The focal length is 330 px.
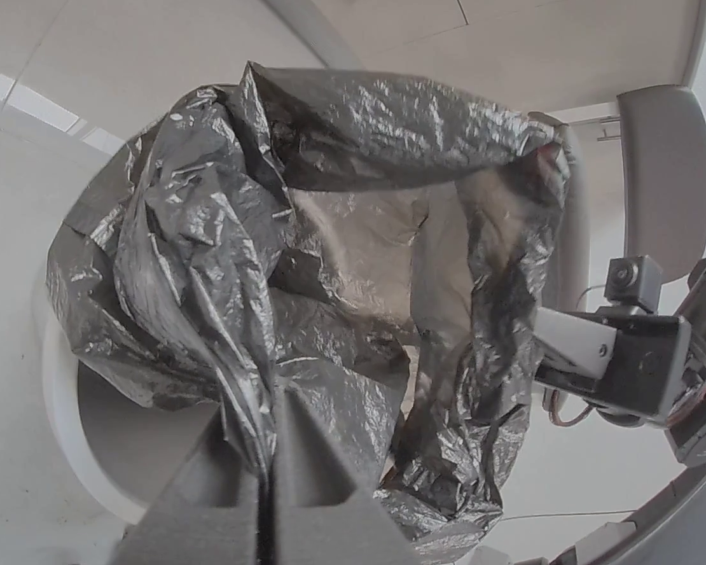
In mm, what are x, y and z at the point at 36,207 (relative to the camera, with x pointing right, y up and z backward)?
(-316, 62, -227)

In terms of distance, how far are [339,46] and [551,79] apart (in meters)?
0.46

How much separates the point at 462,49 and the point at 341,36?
234 mm

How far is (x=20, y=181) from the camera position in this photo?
0.679 feet

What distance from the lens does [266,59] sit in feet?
1.63

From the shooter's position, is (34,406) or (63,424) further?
(34,406)

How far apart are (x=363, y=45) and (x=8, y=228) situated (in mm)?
650

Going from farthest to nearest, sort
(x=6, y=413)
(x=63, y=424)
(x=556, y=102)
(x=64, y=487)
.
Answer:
(x=556, y=102)
(x=64, y=487)
(x=6, y=413)
(x=63, y=424)

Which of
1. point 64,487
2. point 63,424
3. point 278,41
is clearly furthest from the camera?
point 278,41

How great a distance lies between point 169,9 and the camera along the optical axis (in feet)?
1.02

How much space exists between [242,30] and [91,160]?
0.36m

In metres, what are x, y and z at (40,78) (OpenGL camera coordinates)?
(-0.320, 0.205, -0.196)

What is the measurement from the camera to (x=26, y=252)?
0.739 feet

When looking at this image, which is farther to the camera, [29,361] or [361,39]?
[361,39]

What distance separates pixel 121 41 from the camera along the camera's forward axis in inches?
10.47

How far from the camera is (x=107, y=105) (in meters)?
0.27

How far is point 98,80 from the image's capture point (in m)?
0.26

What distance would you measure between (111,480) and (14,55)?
1.316ft

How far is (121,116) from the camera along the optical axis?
0.29 m

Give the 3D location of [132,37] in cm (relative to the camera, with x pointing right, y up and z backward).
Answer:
(-26.7, 30.8, -27.7)

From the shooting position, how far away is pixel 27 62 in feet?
0.58

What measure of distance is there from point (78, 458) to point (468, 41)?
736mm

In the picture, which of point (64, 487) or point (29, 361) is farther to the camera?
point (64, 487)
